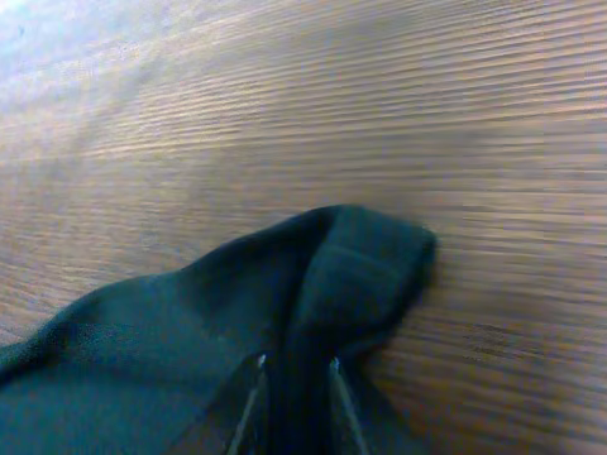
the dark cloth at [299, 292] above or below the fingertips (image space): above
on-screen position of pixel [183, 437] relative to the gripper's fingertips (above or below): below
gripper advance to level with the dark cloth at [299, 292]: 2.4cm
